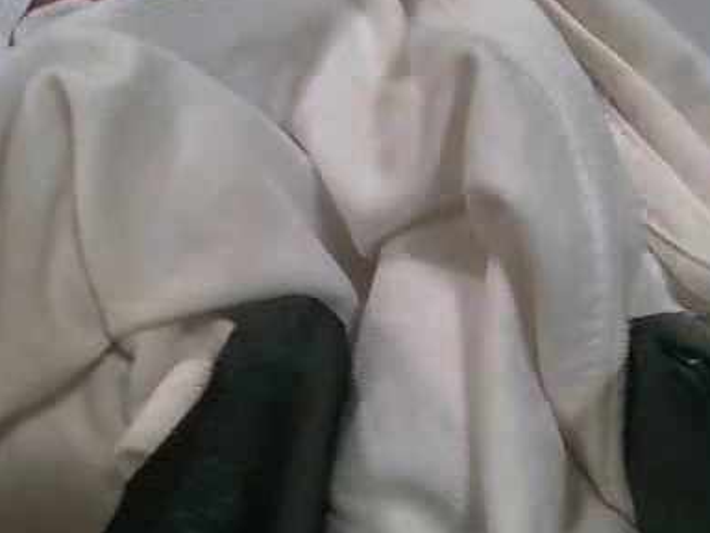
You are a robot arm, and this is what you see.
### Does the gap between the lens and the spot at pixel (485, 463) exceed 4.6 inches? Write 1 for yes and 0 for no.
0

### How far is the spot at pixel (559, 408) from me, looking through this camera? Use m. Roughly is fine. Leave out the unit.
0.09

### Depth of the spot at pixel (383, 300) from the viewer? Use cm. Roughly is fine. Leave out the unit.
10

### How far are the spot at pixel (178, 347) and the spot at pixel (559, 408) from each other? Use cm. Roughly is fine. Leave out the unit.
5

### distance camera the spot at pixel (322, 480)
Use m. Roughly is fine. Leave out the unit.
0.08

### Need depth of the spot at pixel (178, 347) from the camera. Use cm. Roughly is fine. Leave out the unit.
9

